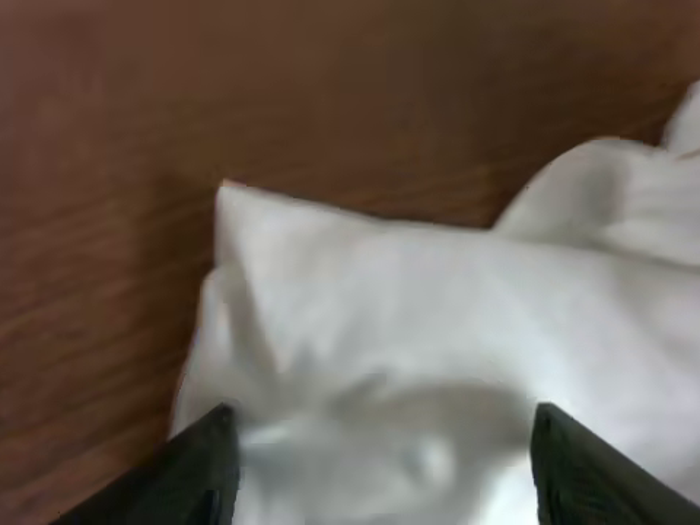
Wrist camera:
1. In this picture, how far from the camera is the spot at pixel [283, 346]? Roughly is fine. Reply in plain English.
The camera sees the spot at pixel [283, 346] at a depth of 4 inches.
2. So is the spot at pixel [110, 290] further from the camera than 9 inches, would you say?
no
3. Camera-to-spot at pixel [317, 63] range? Roughly is fine. Reply in plain English.
Looking through the camera, the spot at pixel [317, 63] is about 5 inches away.
